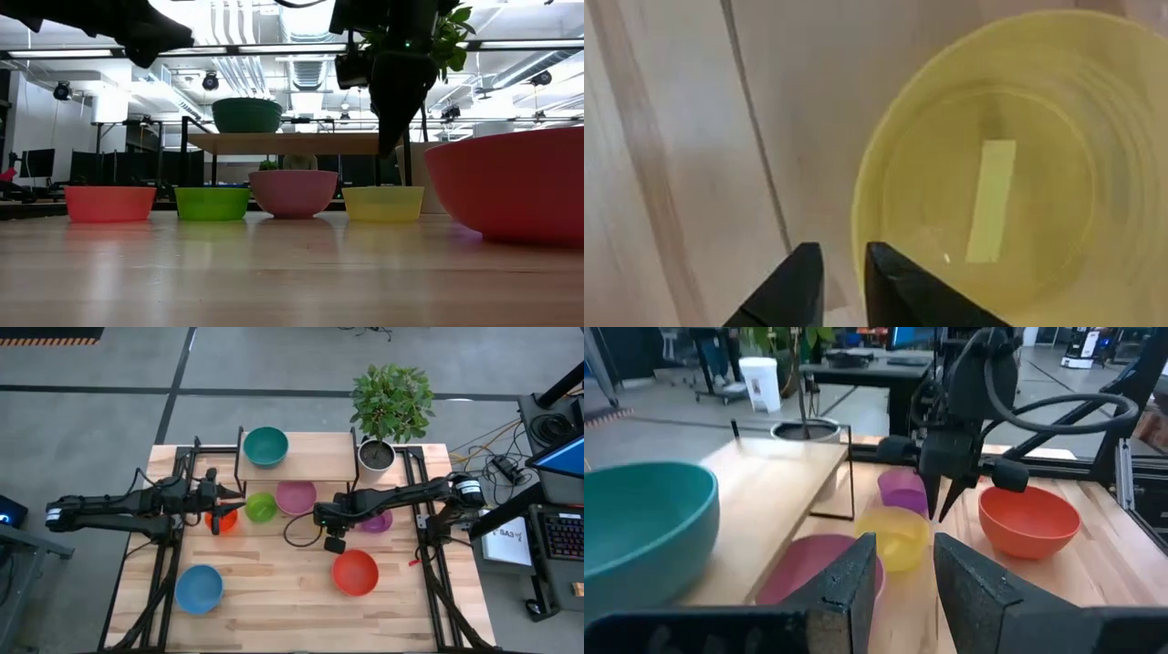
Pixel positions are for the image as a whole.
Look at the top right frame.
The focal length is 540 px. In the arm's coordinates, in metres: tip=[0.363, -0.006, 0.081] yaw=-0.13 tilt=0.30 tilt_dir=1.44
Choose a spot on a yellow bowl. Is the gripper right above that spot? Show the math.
Yellow bowl: at (1052, 183)
Going straight down, the gripper lands at: (831, 224)
Gap right in the picture ≈ 0.081 m
Gap up in the picture ≈ 0.014 m
Picture right, in the arm's axes = (cos(yaw), sin(yaw)) = (cos(-0.13), sin(-0.13)) = (0.992, -0.130)
Picture up, in the arm's axes = (-sin(yaw), cos(yaw)) = (0.130, 0.992)
Move = gap right × picture right + gap up × picture up = 0.081 × (0.992, -0.130) + 0.014 × (0.130, 0.992) = (0.082, 0.003) m
Target = tip + move = (0.363, -0.006) + (0.082, 0.003) = (0.445, -0.003) m
Length of the move = √(0.082² + 0.003²) = 0.082 m
Lined up (within 0.02 m)? 0.082 ≥ 0.02, so no
